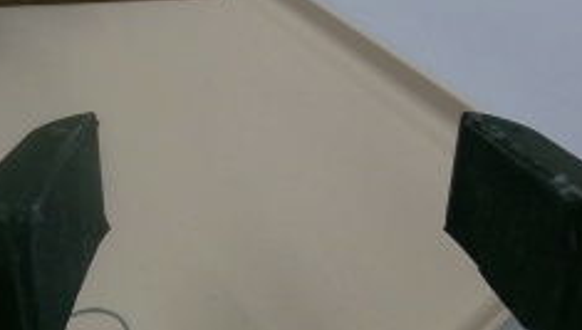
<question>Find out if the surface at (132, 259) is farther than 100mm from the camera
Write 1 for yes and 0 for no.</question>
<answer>1</answer>
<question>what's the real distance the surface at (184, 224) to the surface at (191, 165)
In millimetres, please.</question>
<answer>29</answer>
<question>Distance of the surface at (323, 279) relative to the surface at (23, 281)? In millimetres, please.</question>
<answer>131</answer>
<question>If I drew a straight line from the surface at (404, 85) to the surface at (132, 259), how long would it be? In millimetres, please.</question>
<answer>142</answer>
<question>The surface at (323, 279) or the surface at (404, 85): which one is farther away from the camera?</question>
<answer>surface at (404, 85)</answer>
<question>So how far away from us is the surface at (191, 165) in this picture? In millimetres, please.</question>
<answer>217</answer>
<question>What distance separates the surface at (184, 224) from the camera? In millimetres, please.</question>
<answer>199</answer>
